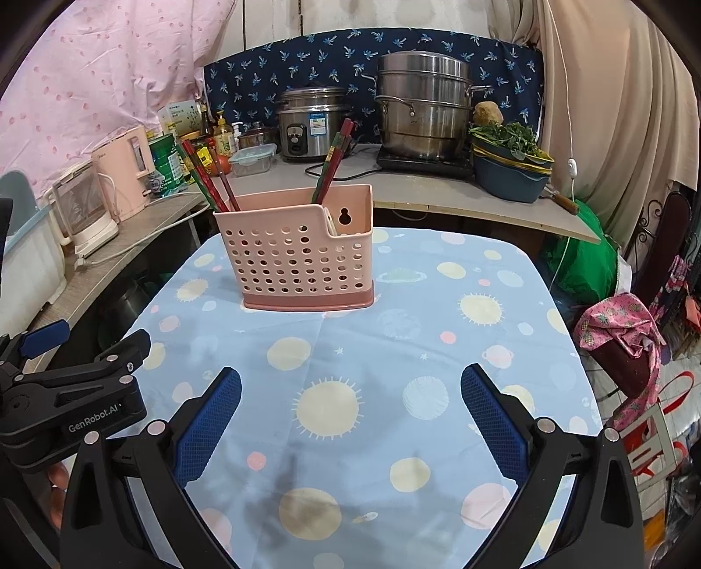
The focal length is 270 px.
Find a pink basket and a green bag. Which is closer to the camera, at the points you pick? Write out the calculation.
Pink basket: at (288, 263), depth: about 31.4 cm
Green bag: at (582, 283), depth: about 61.9 cm
Depths: 31.4 < 61.9
Closer: pink basket
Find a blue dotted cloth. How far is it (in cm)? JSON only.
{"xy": [351, 455], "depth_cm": 21.3}
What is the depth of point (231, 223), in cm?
28.3
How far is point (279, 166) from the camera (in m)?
0.81
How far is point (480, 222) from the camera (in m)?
0.57
